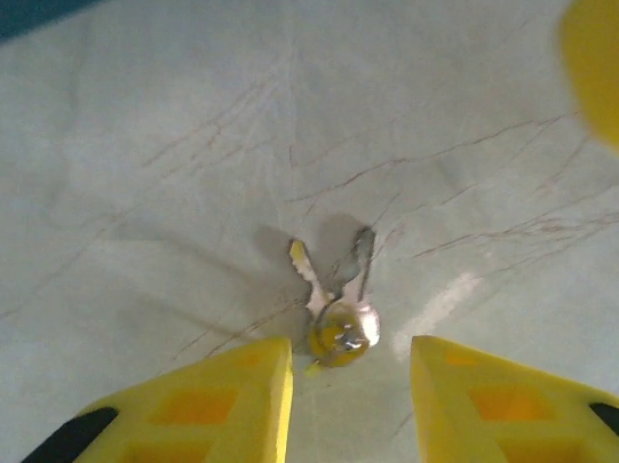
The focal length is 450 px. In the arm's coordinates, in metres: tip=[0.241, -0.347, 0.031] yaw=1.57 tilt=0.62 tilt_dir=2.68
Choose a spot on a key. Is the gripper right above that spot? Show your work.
Key: at (350, 328)
Where the gripper would land: (336, 346)
Offset right in the image ≈ 0.004 m
Offset up in the image ≈ 0.004 m
Image right, in the arm's axes = (cos(yaw), sin(yaw)) = (cos(1.57), sin(1.57)) = (0.001, 1.000)
Image up, in the arm's axes = (-sin(yaw), cos(yaw)) = (-1.000, 0.001)
Move = offset right × image right + offset up × image up = 0.004 × (0.001, 1.000) + 0.004 × (-1.000, 0.001) = (-0.004, 0.004) m
New position = tip + move = (0.241, -0.347) + (-0.004, 0.004) = (0.237, -0.343) m
Distance to move = √((-0.004)² + 0.004²) = 0.006 m
Lined up (within 0.02 m)? 0.006 < 0.02, so yes
